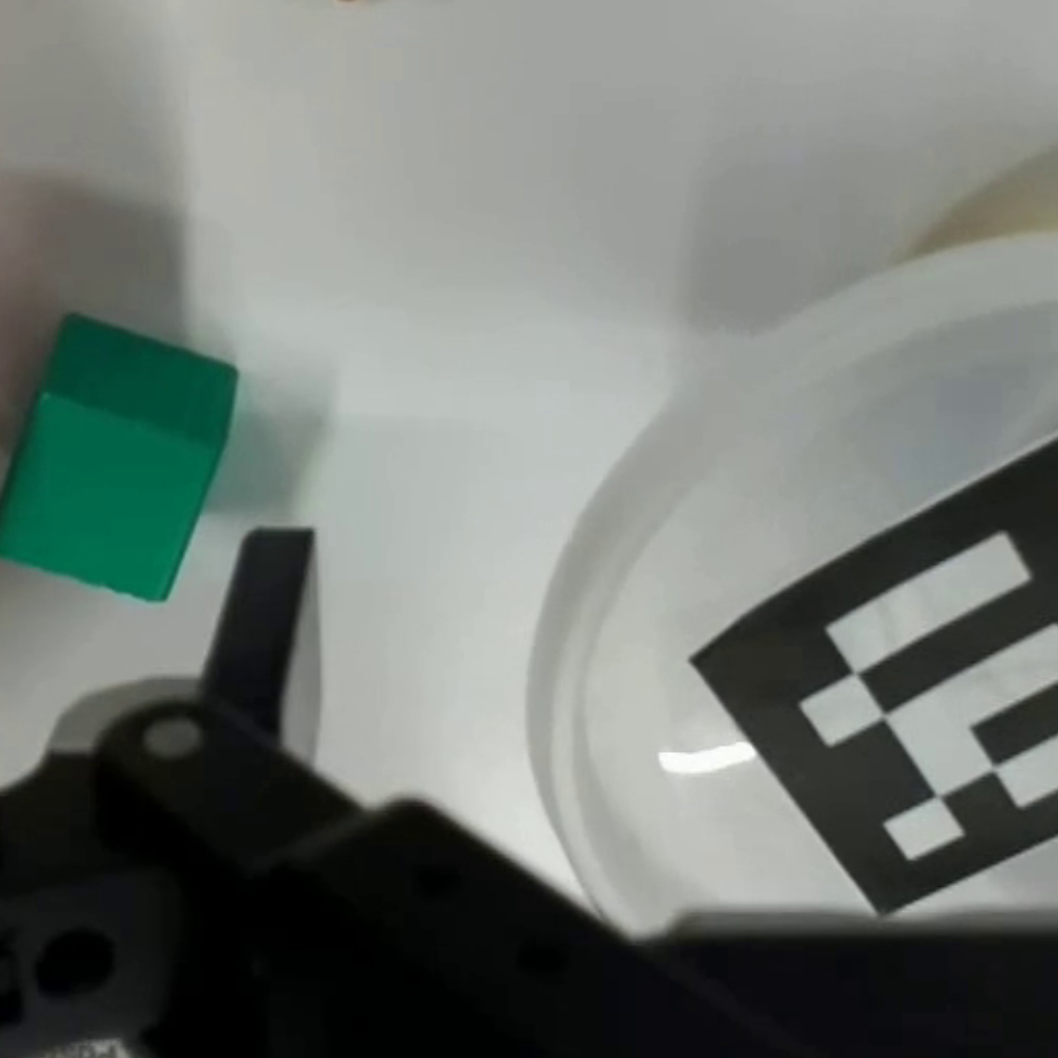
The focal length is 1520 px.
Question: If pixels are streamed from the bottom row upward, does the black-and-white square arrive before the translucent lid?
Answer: yes

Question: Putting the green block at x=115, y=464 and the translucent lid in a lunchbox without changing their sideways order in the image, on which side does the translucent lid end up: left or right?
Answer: right

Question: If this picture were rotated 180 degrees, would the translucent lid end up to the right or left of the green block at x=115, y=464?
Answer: left

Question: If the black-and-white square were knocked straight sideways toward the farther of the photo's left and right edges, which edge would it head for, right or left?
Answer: left

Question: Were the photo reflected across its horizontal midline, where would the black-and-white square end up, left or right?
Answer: right

